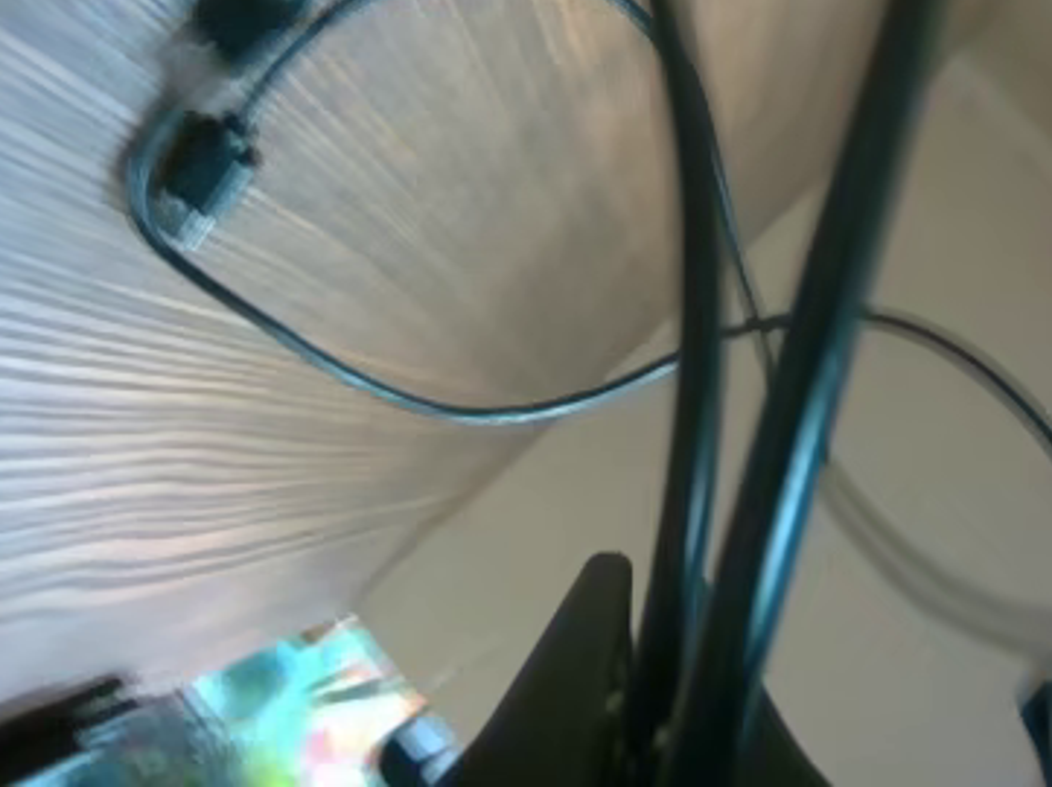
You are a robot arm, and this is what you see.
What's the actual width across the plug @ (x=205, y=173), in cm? Roughly 1.6 cm.
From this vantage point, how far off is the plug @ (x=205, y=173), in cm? About 19.8 cm.
